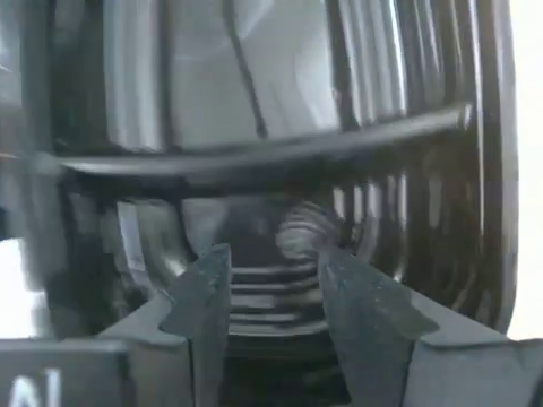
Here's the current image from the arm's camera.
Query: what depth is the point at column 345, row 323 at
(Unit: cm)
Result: roughly 8.8 cm
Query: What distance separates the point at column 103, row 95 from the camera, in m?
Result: roughly 0.171 m
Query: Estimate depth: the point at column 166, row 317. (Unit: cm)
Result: roughly 6.1 cm
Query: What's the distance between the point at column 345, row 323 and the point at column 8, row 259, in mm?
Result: roughly 183 mm
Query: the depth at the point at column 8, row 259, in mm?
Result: roughly 183 mm
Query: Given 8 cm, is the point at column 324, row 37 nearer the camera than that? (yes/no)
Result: no
